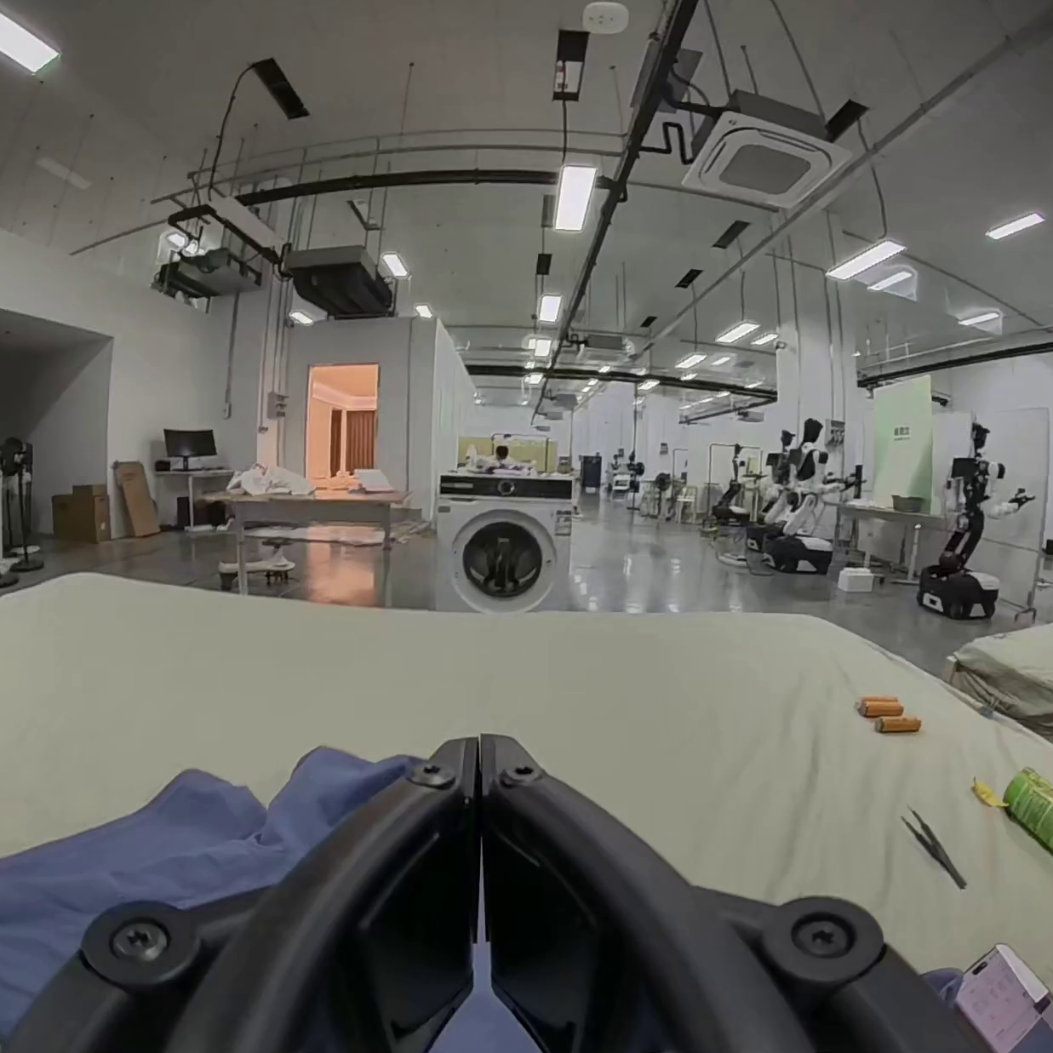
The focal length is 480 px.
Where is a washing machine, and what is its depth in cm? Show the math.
Location: (504, 528)
Endpoints: (437, 541), (570, 544)
Apparent size = √((570 − 437)² + (544 − 541)²) = 133 px
Actual size ≈ 57.8 cm
Depth = focal length × actual size / apparent size = 480 × 57.8 / 133 = 208.6 cm
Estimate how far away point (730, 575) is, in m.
4.265
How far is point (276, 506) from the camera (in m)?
2.066
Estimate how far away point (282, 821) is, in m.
0.331
